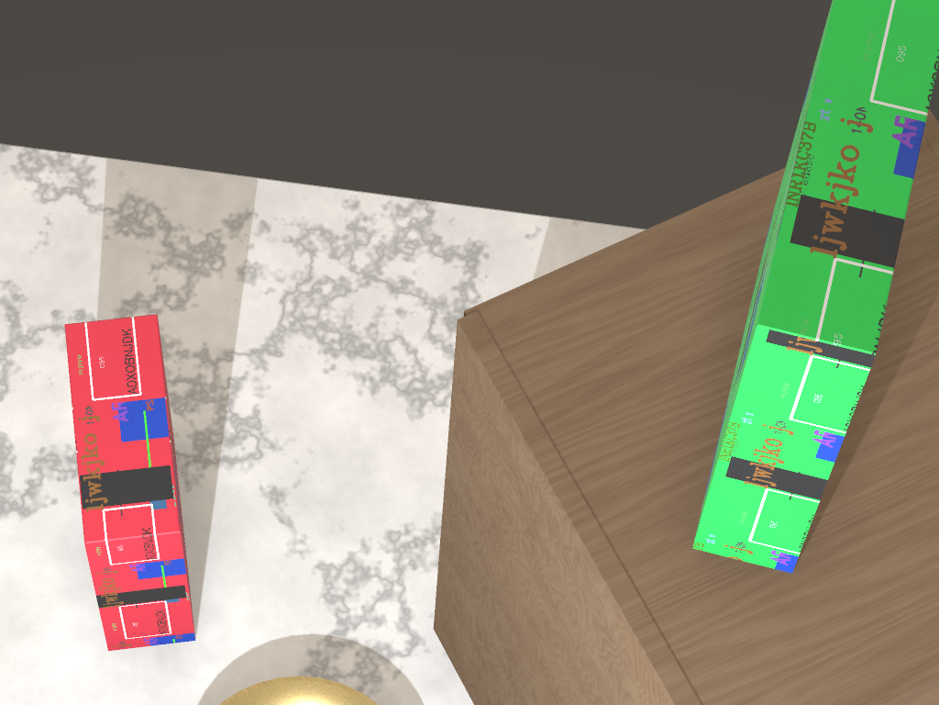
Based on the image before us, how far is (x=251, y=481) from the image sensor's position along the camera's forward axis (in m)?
2.124

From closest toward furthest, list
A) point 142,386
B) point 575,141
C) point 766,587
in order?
point 766,587 < point 142,386 < point 575,141

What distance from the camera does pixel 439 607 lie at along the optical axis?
202.5cm

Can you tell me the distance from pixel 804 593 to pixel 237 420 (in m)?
0.683

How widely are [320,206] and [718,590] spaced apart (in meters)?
0.745

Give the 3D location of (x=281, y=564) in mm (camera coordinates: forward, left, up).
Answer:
(2098, 136, -152)

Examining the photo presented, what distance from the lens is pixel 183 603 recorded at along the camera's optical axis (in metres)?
2.000

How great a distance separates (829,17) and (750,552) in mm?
310

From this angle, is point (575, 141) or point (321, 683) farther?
point (575, 141)

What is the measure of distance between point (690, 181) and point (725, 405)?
1.479m

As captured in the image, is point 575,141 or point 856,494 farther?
point 575,141

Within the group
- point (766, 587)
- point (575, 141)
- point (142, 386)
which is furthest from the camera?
point (575, 141)

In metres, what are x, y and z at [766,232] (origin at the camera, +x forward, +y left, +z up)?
(1.659, -0.169, 0.068)

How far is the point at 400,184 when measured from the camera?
10.032 ft

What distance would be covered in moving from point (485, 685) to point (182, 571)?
0.223m

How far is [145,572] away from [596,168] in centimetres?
123.8

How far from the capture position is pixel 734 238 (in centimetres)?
165.6

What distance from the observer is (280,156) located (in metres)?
3.067

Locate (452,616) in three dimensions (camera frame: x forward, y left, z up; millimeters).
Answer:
(1996, 12, -181)

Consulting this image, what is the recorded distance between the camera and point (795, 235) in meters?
1.345

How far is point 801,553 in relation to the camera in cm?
157.5

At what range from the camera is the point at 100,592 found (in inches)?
77.14
